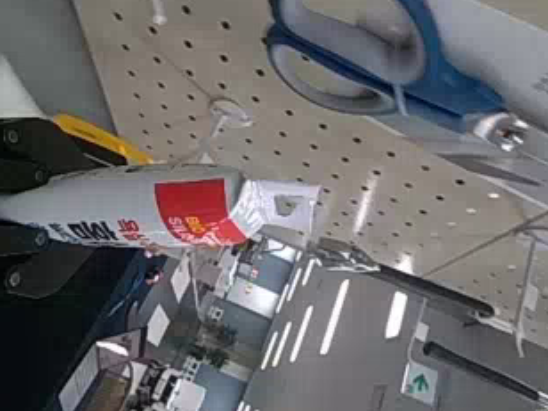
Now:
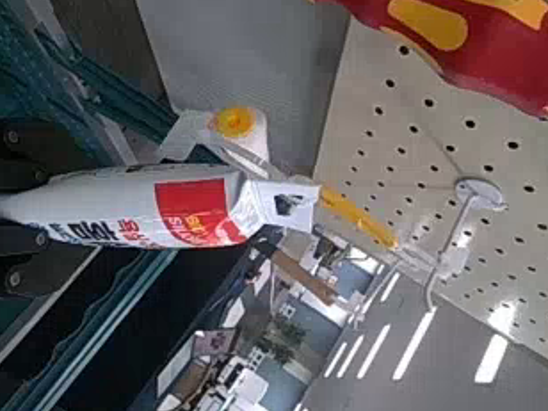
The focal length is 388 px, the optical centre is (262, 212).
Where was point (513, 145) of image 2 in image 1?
[224, 58]
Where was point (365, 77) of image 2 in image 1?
[97, 13]
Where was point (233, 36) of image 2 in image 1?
out of view
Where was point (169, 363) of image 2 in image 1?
[71, 378]
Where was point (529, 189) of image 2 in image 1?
[256, 99]
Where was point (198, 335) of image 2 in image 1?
[101, 346]
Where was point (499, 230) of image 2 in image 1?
[261, 148]
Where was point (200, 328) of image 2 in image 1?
[101, 337]
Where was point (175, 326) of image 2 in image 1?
[73, 338]
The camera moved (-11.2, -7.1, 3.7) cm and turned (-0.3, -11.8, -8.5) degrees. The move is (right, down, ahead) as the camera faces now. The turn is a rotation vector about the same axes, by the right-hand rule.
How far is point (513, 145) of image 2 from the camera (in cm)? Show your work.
Match in image 1: (224, 58)
Lens distortion: small
Corrected for the turn = (224, 58) rotated by (0.3, 11.8, 8.5) degrees = (328, 57)
Shift in x = 328 - 513 = -185 px
Pixels from centre = 328 - 262 = 66 px
Depth = (focal length · move right - pixels from centre · move ahead) / shift = (388 · (-11.2) - 66 · 3.7) / (-185) = (-4345.6 - 244.2) / (-185) = -4589.8 / (-185) = 24.8 cm
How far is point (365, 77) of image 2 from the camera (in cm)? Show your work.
Match in image 1: (97, 13)
Lens distortion: small
Corrected for the turn = (97, 13) rotated by (0.3, 11.8, 8.5) degrees = (213, 6)
Shift in x = 213 - 365 = -152 px
Pixels from centre = 213 - 262 = -49 px
Depth = (focal length · move right - pixels from centre · move ahead) / shift = (388 · (-11.2) - (-49) · 3.7) / (-152) = (-4345.6 - (-181.3)) / (-152) = -4164.3 / (-152) = 27.4 cm
